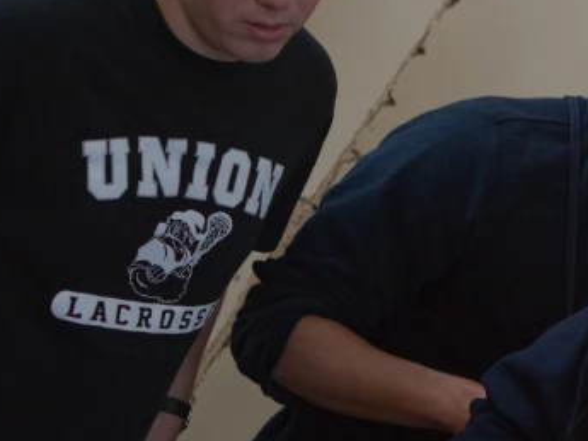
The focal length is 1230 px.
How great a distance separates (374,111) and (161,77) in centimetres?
134

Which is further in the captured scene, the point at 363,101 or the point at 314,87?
the point at 363,101

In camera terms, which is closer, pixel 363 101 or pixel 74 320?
pixel 74 320

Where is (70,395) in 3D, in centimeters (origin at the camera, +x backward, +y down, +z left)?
(-150, 21, 27)

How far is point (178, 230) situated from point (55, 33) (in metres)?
0.28

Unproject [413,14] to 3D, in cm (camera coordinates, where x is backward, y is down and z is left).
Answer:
(-277, -47, -27)

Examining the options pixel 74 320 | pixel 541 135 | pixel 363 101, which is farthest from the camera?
pixel 363 101

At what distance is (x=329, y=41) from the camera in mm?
2906

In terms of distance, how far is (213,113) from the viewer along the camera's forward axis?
1525 mm

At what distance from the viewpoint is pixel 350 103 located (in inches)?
112

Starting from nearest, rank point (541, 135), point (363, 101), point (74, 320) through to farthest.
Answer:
point (74, 320) → point (541, 135) → point (363, 101)

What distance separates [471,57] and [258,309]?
115cm

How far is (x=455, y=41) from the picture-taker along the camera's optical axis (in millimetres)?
2701

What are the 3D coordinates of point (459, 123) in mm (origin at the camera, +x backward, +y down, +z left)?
(-1749, -139, -236)

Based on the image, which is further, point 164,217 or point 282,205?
point 282,205

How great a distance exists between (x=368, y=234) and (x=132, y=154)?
39 cm

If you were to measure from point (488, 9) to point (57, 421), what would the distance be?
1535 millimetres

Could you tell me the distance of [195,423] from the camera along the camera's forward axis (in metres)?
2.87

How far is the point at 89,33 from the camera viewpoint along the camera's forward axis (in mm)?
1449

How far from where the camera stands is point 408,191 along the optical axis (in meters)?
1.70

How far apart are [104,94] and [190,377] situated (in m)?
0.56

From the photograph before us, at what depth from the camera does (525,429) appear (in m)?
1.52

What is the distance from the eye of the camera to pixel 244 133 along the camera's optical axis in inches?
61.6
